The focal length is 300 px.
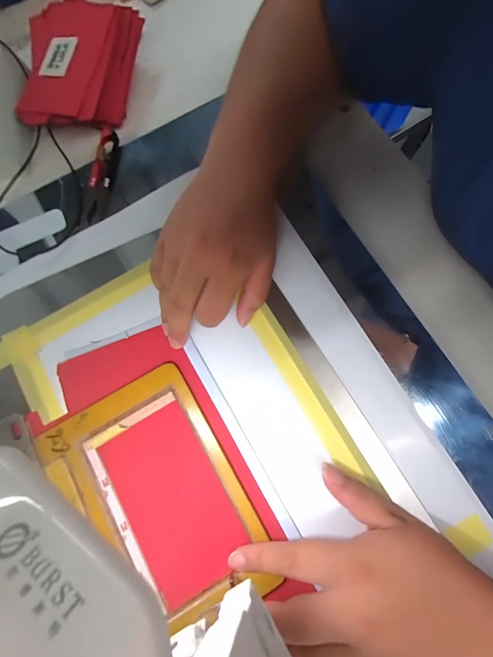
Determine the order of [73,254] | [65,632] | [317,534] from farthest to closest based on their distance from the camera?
[73,254]
[317,534]
[65,632]

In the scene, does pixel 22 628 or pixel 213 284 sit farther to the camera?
pixel 213 284

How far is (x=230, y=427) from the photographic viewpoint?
0.878 feet

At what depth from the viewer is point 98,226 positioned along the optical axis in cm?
30.9

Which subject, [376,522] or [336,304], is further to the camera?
[336,304]

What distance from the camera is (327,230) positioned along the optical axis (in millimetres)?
424

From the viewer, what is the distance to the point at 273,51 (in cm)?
29.6

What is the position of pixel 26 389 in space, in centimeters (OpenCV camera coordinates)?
(-20.2, 5.6, 27.7)

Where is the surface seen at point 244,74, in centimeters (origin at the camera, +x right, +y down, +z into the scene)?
(-0.2, -24.5, 29.1)

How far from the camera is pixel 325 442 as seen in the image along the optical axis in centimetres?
26.0

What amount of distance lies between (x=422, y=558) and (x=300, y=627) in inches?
3.64

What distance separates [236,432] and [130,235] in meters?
0.220

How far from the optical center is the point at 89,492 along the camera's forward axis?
9.90 inches

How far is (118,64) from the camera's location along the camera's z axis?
361 mm

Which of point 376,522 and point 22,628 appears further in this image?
point 376,522

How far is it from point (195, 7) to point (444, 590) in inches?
27.24

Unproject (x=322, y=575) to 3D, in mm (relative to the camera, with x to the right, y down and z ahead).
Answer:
(52, 169, 206)

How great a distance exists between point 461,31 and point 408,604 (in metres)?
0.349

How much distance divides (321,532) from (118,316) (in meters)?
0.258

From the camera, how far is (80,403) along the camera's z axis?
0.887 ft

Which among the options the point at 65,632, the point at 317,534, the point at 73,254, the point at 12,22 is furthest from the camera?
the point at 12,22

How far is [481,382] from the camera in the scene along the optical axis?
27.9 centimetres

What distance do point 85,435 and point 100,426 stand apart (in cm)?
1.4
